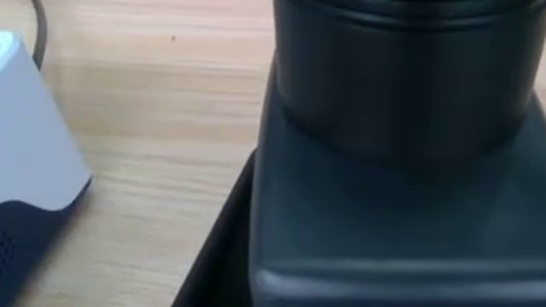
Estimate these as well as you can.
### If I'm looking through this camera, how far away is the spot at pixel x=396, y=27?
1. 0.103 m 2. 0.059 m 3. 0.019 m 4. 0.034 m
2.

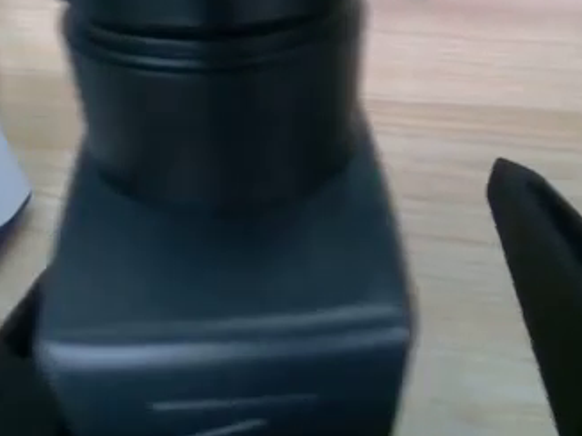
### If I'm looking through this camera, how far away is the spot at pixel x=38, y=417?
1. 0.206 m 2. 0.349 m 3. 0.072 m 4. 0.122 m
3.

